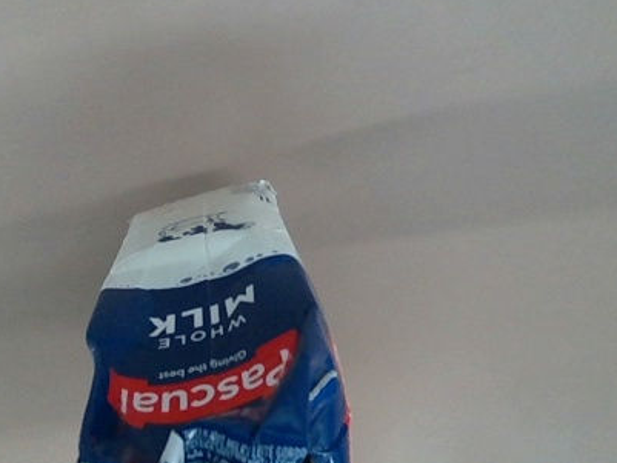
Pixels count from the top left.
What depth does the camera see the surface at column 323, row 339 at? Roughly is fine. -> approximately 5 inches
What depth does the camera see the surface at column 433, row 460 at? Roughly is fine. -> approximately 20 inches
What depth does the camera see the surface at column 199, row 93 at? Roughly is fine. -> approximately 15 inches
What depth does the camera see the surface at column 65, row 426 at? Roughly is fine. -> approximately 19 inches
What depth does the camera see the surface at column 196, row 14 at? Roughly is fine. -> approximately 14 inches
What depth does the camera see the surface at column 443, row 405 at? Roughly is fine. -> approximately 19 inches
